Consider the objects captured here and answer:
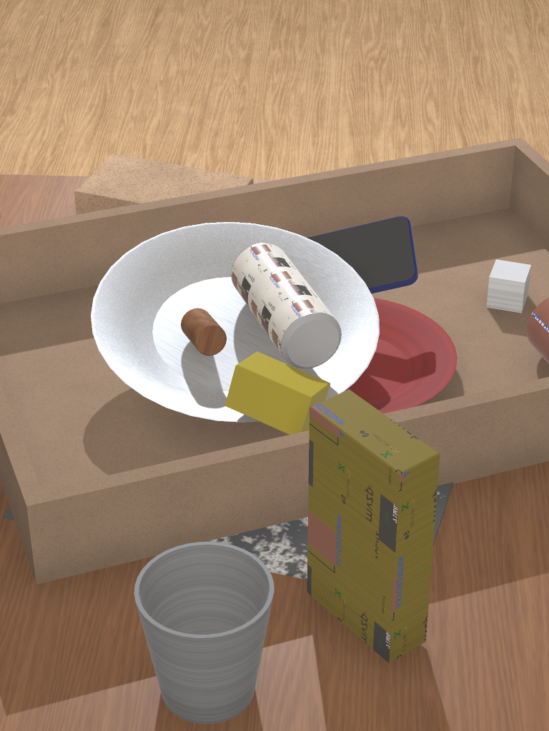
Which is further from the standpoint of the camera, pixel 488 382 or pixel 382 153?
pixel 382 153

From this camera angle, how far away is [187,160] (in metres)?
3.48

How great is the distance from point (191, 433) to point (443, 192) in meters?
0.43

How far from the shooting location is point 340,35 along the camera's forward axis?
407.9cm

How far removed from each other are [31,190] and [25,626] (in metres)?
0.66

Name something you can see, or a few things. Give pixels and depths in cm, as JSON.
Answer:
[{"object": "cylinder", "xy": [204, 332], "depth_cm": 127.4}, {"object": "plate", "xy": [203, 280], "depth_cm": 137.4}]

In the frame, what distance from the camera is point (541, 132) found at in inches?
141.72

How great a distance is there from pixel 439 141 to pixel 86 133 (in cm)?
82.8

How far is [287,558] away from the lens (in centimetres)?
114.7

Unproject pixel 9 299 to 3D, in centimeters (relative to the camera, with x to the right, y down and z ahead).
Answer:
(-24.9, -6.2, 144.0)

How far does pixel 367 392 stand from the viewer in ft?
4.31

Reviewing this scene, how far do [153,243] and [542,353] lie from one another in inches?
14.12

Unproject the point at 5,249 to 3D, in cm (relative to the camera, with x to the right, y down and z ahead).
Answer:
(-24.7, -10.7, 141.0)

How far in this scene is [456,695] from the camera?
1.04 m

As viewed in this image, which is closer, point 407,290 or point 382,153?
point 407,290

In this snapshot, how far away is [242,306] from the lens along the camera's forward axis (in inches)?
53.30

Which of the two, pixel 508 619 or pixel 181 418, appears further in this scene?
pixel 181 418

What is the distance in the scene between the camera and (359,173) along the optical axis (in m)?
1.50
